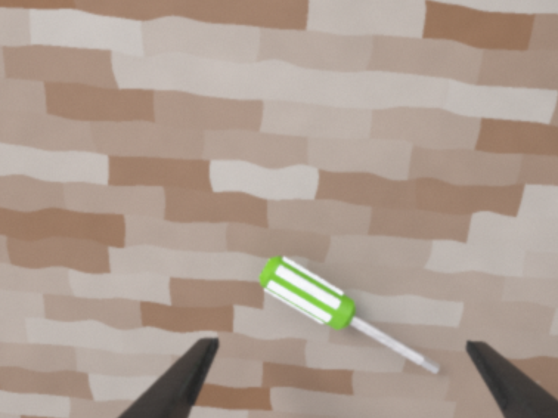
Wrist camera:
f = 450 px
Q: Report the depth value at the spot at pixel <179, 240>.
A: 22.1 cm
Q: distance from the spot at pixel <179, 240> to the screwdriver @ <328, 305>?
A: 7.8 cm
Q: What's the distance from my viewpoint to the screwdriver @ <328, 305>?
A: 20.2 cm
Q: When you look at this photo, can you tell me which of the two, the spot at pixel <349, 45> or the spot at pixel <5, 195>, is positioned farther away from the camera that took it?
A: the spot at pixel <5, 195>
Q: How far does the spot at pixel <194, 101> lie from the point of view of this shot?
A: 20.8 cm
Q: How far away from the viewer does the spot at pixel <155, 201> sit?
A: 21.9 cm
